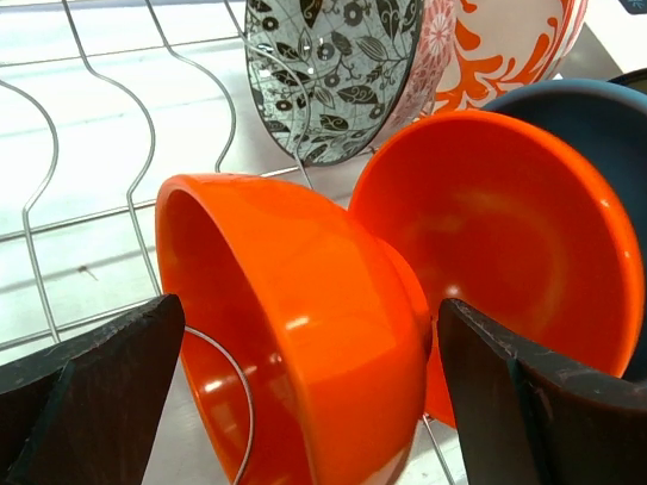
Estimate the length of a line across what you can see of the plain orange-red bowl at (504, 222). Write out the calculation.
Physical size ≈ 10.1 cm
Edge pixels: (361, 177), (643, 274)
Size in pixels = √((643 − 361)² + (274 − 177)²) = 298 px
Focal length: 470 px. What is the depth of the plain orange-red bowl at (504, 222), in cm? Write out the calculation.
Depth = focal length × physical size / size in pixels = 470 × 10.1 / 298 = 15.9 cm
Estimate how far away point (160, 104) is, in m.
0.265
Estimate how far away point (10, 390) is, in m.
0.074
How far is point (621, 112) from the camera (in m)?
0.145
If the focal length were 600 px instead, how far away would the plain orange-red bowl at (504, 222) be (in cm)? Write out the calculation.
Depth = focal length × physical size / size in pixels = 600 × 10.1 / 298 = 20.3 cm
